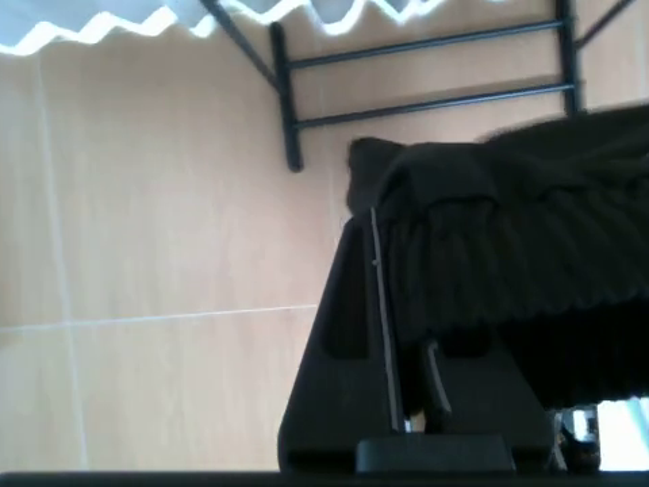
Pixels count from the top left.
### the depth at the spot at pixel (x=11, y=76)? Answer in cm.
136.7 centimetres.

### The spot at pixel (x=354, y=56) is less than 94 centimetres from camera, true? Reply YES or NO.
NO.

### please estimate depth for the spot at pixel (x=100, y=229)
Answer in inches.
52.3 inches.

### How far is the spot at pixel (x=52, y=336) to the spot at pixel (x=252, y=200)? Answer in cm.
72.2 centimetres.

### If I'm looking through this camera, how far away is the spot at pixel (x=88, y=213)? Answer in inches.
52.5 inches.

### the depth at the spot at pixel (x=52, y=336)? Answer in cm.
135.5 centimetres.

